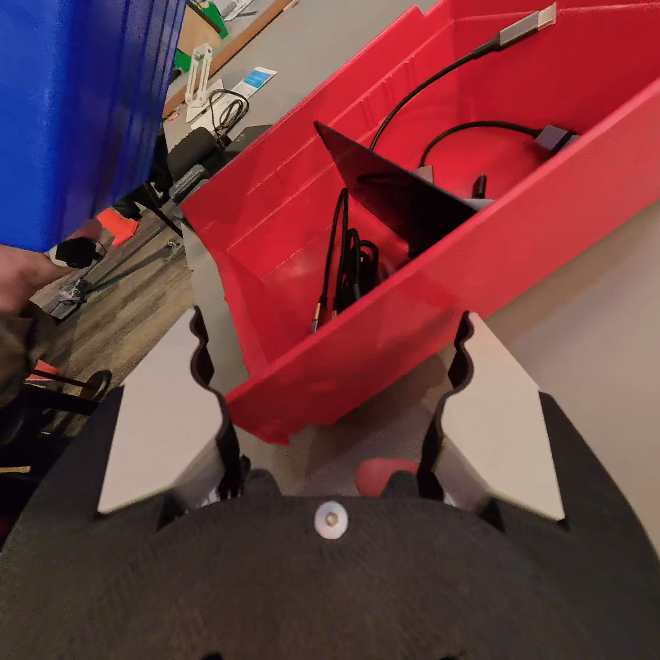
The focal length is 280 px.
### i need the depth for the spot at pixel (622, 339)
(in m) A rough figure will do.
Close to 0.14 m.

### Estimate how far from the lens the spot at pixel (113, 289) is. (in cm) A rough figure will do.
Depth: 239 cm.

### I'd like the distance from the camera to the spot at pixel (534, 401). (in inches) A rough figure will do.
3 in, roughly.

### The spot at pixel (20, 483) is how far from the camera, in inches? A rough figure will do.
That's 14 in.

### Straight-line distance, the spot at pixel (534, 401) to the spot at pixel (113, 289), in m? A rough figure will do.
It comes to 3.03 m.

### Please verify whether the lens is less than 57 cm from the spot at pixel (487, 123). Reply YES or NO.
YES

